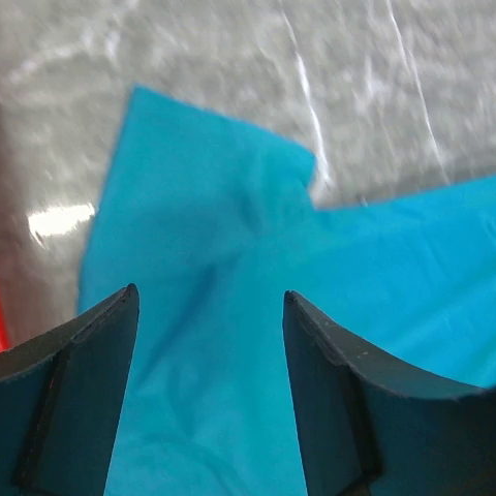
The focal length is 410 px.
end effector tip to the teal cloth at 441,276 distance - 287 millimeters.
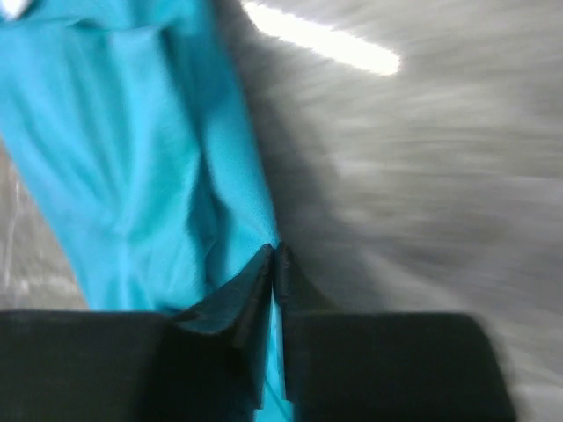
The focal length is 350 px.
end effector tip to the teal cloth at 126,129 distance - 116 millimeters.
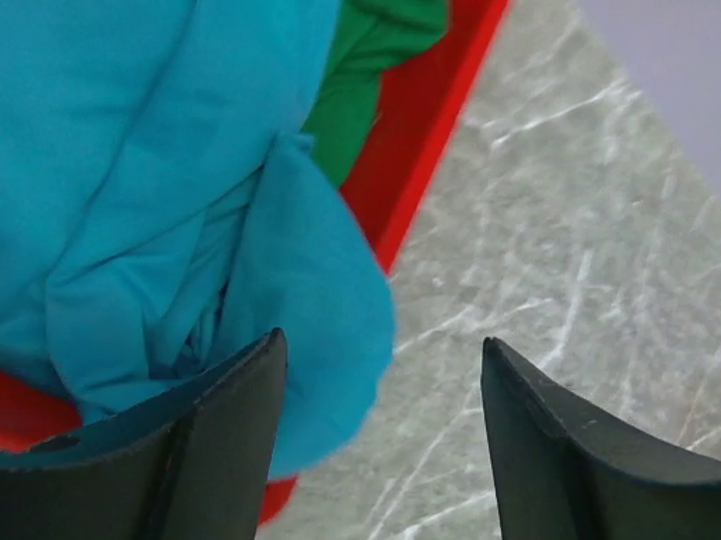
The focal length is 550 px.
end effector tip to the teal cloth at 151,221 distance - 151 millimeters.
